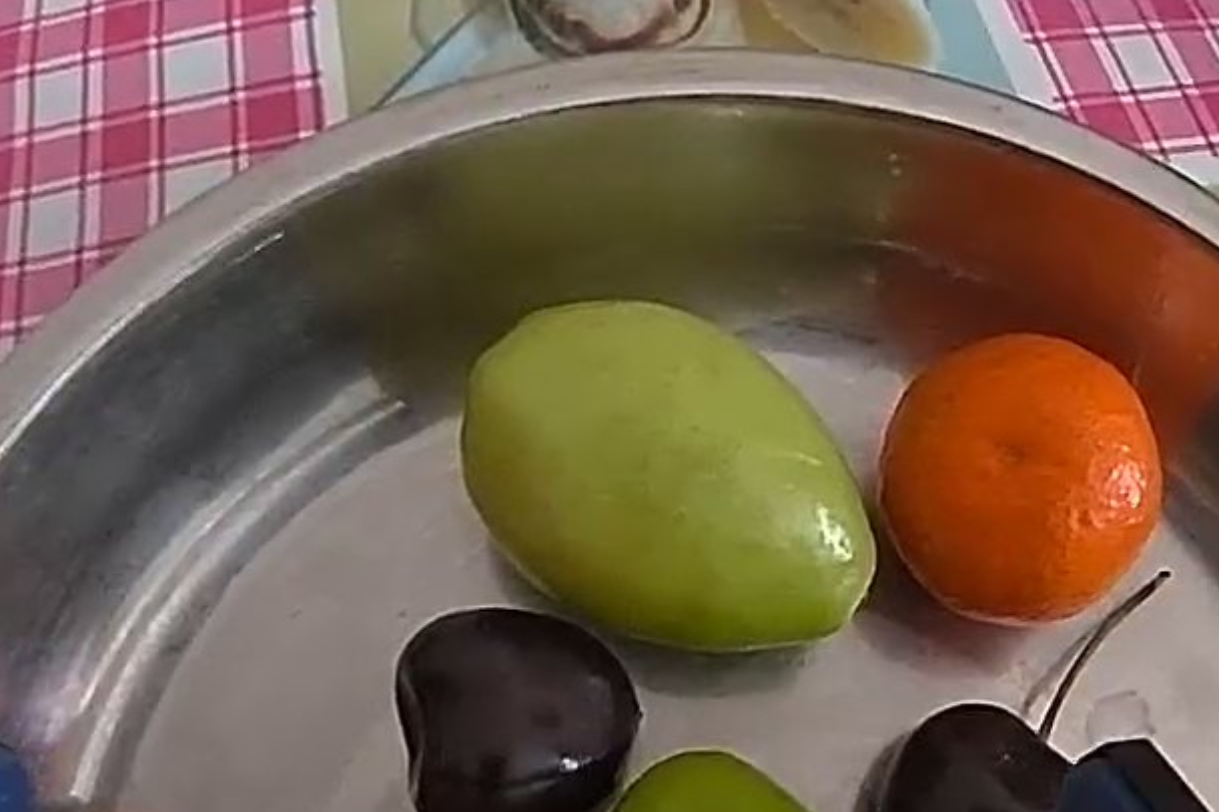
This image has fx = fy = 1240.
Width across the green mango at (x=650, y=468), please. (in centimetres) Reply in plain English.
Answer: Side to side, the width of the green mango at (x=650, y=468) is about 3.7cm.
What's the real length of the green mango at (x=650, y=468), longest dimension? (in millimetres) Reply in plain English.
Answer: Based on the photo, the length of the green mango at (x=650, y=468) is estimated at 53mm.
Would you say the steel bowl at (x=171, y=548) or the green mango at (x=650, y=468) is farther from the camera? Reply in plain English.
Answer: Comparing the green mango at (x=650, y=468) and the steel bowl at (x=171, y=548), the more distant object is the steel bowl.
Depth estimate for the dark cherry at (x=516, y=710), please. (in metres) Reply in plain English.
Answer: The depth of the dark cherry at (x=516, y=710) is 0.140m.
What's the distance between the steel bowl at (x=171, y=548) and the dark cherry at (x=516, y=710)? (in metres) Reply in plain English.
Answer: The vector from the steel bowl at (x=171, y=548) to the dark cherry at (x=516, y=710) has a length of 0.056m.
